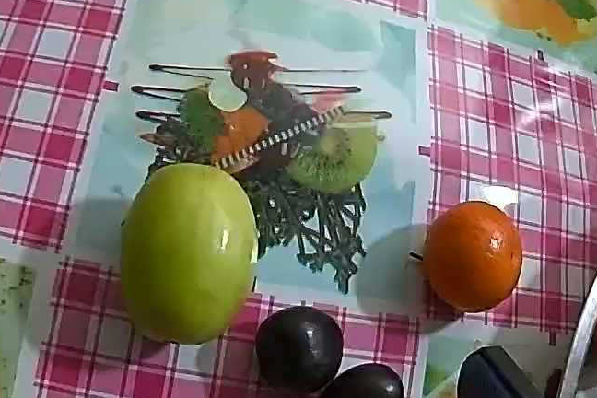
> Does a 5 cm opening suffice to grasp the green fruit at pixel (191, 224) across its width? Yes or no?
yes
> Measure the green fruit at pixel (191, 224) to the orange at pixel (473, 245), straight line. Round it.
approx. 9 cm
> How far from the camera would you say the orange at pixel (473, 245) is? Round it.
approx. 16 cm
